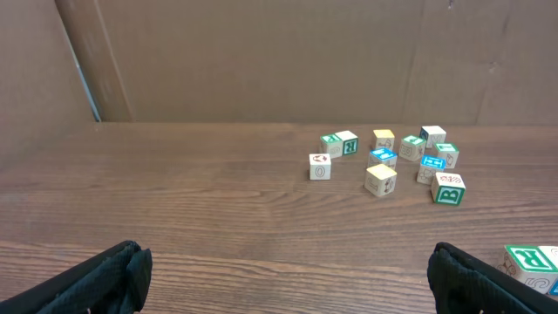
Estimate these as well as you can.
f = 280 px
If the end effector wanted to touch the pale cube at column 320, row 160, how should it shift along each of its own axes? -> 60 millimetres right; 117 millimetres down; 308 millimetres forward
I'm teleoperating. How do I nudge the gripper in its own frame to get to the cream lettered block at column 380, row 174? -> 136 millimetres right; 115 millimetres down; 263 millimetres forward
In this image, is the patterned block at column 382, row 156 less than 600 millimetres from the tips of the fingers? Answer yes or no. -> yes
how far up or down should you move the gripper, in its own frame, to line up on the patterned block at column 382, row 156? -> 113 millimetres down
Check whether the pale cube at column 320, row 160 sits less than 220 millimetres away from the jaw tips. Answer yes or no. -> no
